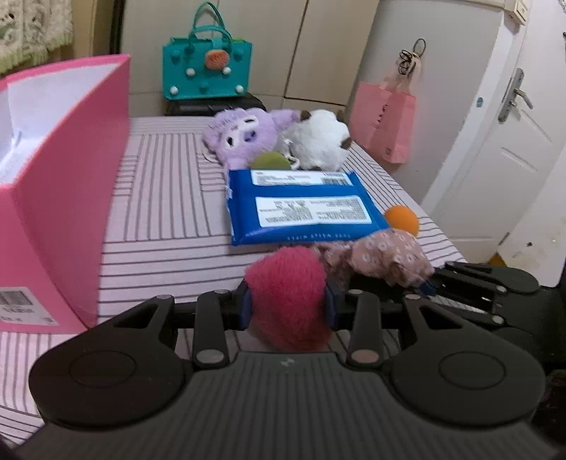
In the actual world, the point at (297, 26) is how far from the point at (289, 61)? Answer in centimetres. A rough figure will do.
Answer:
16
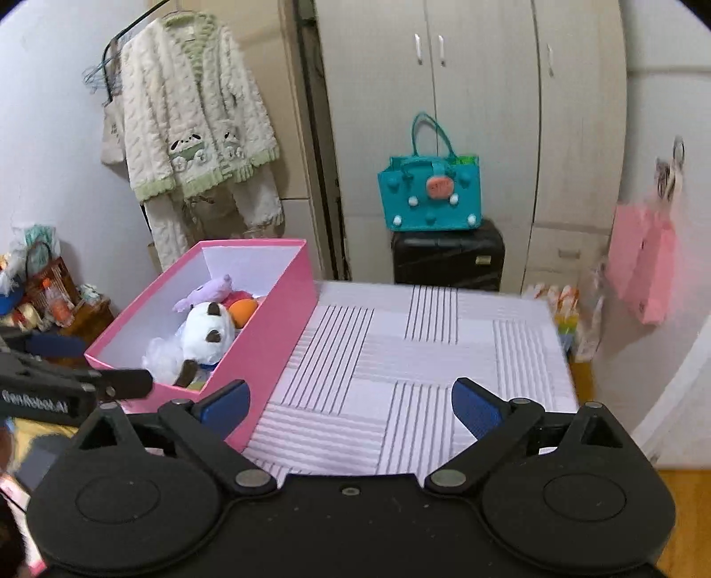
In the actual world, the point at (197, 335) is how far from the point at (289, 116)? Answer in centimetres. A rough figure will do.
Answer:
107
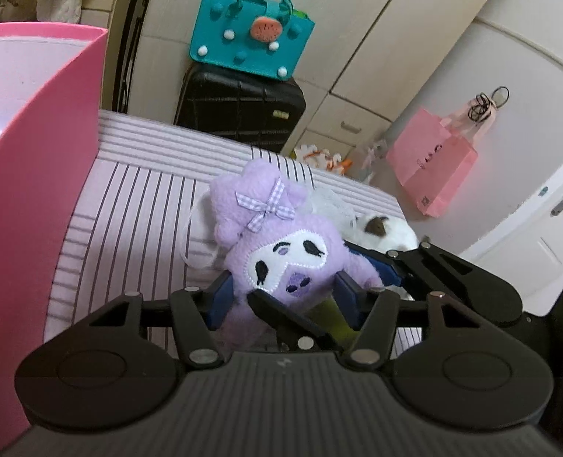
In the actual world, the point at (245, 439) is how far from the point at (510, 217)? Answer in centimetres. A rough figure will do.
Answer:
82
